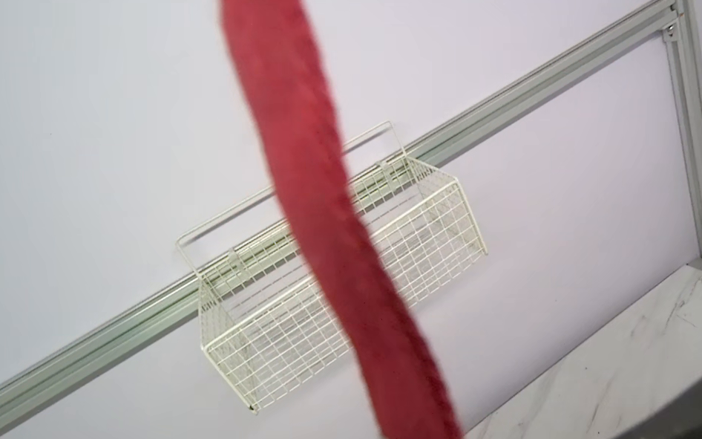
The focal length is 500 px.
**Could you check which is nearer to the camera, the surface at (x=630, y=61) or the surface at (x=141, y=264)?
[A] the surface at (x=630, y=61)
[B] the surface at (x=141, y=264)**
[B] the surface at (x=141, y=264)

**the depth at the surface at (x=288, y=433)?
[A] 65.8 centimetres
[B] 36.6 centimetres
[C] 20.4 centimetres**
[A] 65.8 centimetres

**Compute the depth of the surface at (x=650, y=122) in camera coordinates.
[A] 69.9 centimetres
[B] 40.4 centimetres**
[A] 69.9 centimetres

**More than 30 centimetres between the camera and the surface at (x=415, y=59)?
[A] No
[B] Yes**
[B] Yes

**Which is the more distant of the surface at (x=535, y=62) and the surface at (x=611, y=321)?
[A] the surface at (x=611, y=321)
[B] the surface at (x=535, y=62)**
[A] the surface at (x=611, y=321)

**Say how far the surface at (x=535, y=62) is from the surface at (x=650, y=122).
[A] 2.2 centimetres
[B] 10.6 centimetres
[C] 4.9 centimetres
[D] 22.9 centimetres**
[D] 22.9 centimetres

